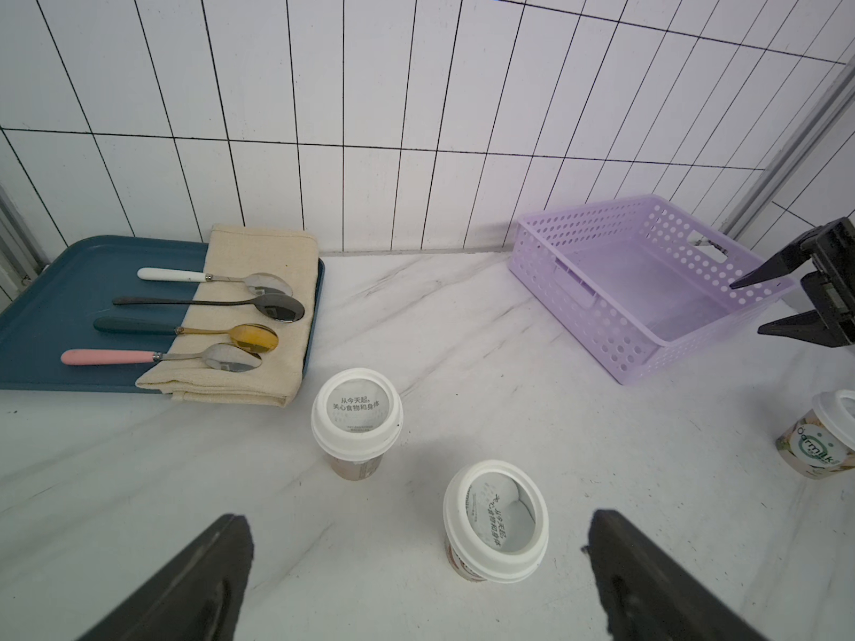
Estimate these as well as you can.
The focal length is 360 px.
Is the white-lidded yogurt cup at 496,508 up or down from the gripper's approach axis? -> In the tool frame, the vertical direction toward the white-lidded yogurt cup at 496,508 is down.
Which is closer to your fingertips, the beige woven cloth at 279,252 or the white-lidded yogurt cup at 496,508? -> Weighing the beige woven cloth against the white-lidded yogurt cup at 496,508, the one closer to the hand is the white-lidded yogurt cup.
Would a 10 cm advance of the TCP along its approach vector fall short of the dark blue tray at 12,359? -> Yes
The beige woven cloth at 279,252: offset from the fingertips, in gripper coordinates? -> In the end effector's own frame, reaching the beige woven cloth at 279,252 takes a move of 17 cm to the left, 5 cm down and 39 cm forward.
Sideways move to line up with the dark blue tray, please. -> To line the gripper up with the dark blue tray, it needs to move 38 cm to the left.
